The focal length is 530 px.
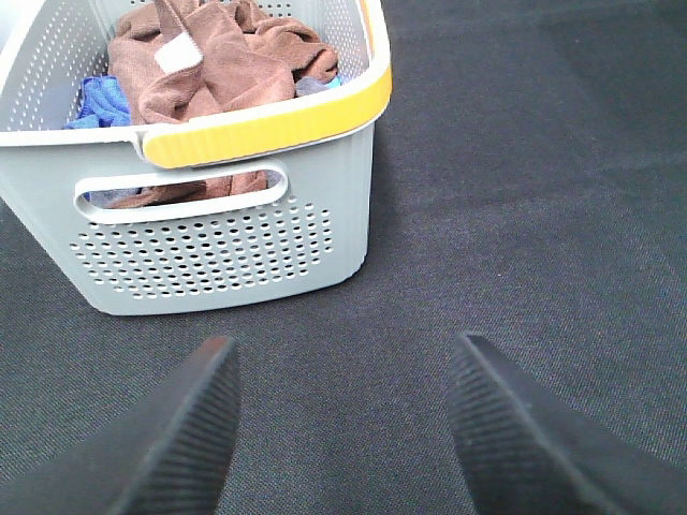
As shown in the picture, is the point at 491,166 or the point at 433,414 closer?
the point at 433,414

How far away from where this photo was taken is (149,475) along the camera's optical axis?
0.226 ft

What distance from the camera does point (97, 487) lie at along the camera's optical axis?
64 mm

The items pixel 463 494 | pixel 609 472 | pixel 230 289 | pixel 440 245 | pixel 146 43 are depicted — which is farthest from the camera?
pixel 146 43

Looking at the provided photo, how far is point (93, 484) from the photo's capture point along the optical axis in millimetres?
65

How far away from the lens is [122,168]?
0.959 feet

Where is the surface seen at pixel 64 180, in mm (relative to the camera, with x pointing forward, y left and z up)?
(297, 154, 30)

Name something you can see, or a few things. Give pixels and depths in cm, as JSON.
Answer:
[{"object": "grey perforated basket", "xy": [215, 251], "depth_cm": 36.1}, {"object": "small white tag", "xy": [176, 50], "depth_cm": 44.6}, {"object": "rust-brown towel", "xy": [231, 65], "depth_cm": 52.3}, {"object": "blue cloth", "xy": [102, 98], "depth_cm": 47.8}]

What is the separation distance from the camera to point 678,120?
547mm

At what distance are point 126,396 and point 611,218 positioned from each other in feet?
1.375

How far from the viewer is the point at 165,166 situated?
0.931 ft

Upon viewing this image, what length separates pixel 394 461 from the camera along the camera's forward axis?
1.130ft

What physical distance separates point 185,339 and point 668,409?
0.345 m

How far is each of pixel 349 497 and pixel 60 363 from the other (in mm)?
235

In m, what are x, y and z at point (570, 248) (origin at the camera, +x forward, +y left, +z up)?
(0.448, -0.193, -0.012)

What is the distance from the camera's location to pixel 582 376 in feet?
1.236

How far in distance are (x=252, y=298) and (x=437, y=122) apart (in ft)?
0.928

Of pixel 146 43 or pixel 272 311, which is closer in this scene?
pixel 272 311
